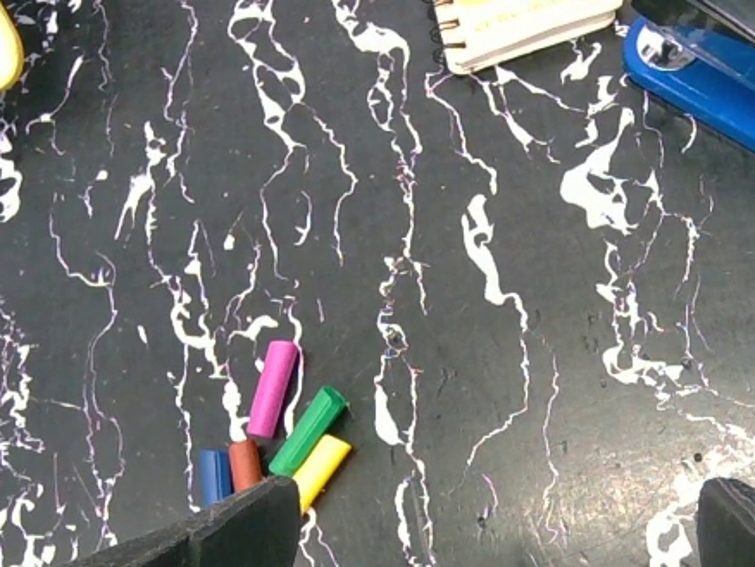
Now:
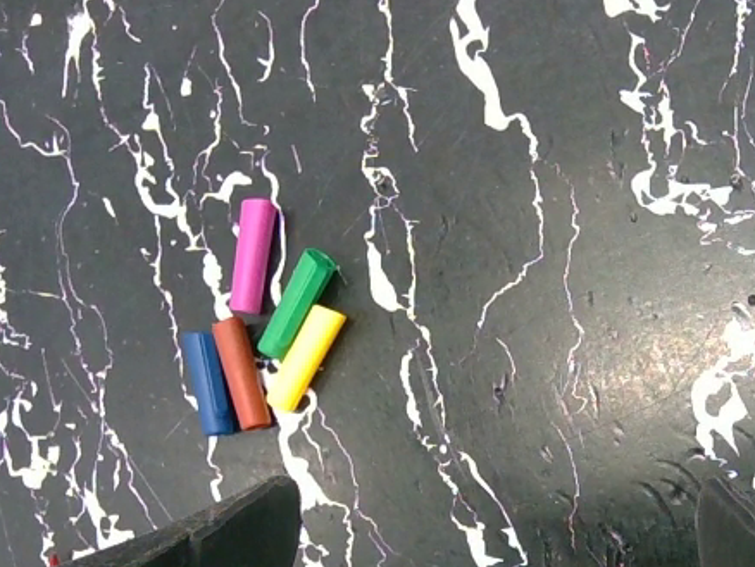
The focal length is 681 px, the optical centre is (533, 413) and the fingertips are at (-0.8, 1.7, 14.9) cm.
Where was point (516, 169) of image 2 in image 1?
[508, 337]
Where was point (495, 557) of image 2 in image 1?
out of view
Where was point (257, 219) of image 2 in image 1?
[281, 357]
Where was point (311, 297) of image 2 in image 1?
[324, 426]
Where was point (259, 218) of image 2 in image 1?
[283, 356]
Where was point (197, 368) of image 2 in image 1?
[209, 482]
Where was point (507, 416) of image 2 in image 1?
[488, 542]
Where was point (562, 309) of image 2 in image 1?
[541, 453]
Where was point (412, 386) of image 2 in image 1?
[405, 511]
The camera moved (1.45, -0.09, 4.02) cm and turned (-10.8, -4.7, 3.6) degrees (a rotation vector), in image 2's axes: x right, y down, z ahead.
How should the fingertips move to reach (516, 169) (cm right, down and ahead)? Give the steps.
Match in image 1: (508, 337)
Lens distortion: small
Without the rotation = (508, 337) rotated by (10.8, 4.7, -3.6) degrees = (555, 203)
Shift in x = 555 - 516 = 39 px
Pixels from centre = 555 - 533 = 22 px
Depth = (focal length × move right - pixels from centre × move ahead) / shift = (681 × 1.45 - 22 × 4.02) / 39 = (987.45 - 88.44) / 39 = 899.01 / 39 = 23.1 cm
Right of the camera = (x - centre x) × depth / focal length = (516 - 533) × 23.1 / 681 = -0.6 cm
Down from the camera = (y - centre y) × depth / focal length = (169 - 413) × 23.1 / 681 = -8.3 cm
From the fingertips = (right, down, depth) - fingertips = (-0.6, -8.3, 23.1) - (-0.8, 1.7, 14.9) = (0.2, -10.0, 8.2) cm
Would the fingertips close on that exact spot? no
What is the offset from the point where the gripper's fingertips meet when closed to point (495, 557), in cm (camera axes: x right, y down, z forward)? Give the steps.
Match in image 1: out of view, so can't triangulate
Estimated depth ≈ 23.0 cm
Right of the camera = (x - centre x) × depth / focal length = (495 - 533) × 23.0 / 681 = -1.3 cm
Down from the camera = (y - centre y) × depth / focal length = (557 - 413) × 23.0 / 681 = 4.9 cm
From the fingertips = (right, down, depth) - fingertips = (-1.3, 4.9, 23.0) - (-0.8, 1.7, 14.9) = (-0.5, 3.2, 8.1) cm
Would the fingertips close on that exact spot? no
